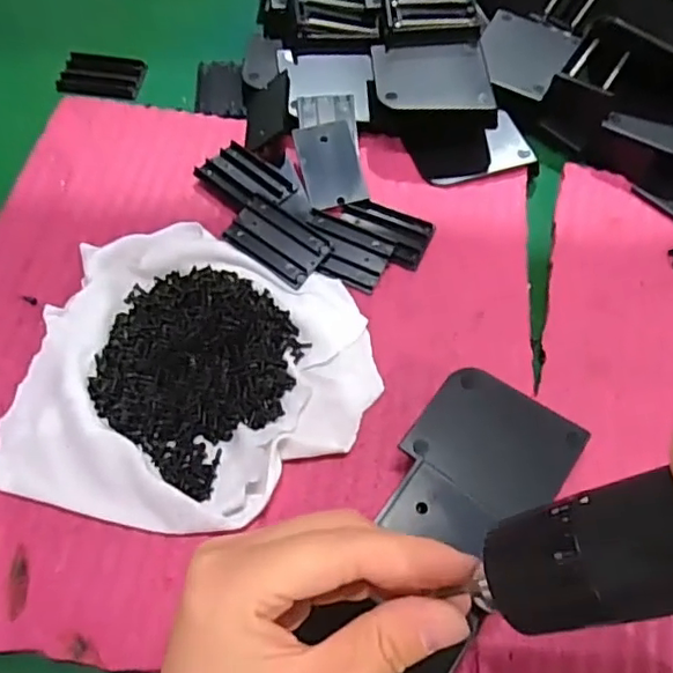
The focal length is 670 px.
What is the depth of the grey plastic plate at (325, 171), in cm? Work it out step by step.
Opposite edges: (315, 125), (336, 207)
True span ≈ 5.1 cm
Span in the image = sqrt((336 - 315)^2 + (207 - 125)^2) = 85 px
Depth = focal length * true span / span in the image = 670 * 5.1 / 85 = 40.2 cm
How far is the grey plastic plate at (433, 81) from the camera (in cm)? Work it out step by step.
Opposite edges: (374, 79), (488, 76)
True span ≈ 7.1 cm
Span in the image = sqrt((488 - 374)^2 + (79 - 76)^2) = 114 px
Depth = focal length * true span / span in the image = 670 * 7.1 / 114 = 41.7 cm
